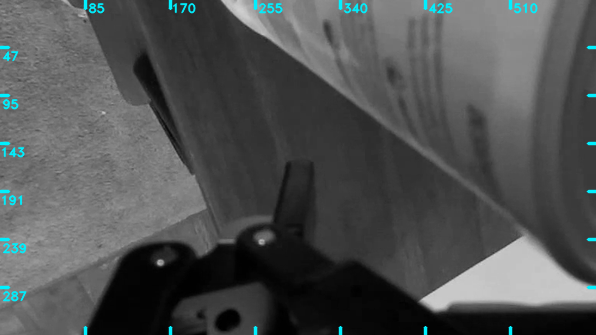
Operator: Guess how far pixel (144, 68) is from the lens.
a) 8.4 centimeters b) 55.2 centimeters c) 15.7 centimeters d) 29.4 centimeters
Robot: b)
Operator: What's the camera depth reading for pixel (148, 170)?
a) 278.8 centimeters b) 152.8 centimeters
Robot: b)
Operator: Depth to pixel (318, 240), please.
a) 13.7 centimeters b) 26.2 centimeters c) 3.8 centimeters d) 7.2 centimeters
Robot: b)
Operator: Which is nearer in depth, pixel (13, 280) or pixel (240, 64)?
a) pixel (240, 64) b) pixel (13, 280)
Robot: a)
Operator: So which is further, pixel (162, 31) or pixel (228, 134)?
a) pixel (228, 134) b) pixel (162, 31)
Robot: a)
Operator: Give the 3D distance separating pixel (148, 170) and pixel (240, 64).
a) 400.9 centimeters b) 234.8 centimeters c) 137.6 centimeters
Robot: c)
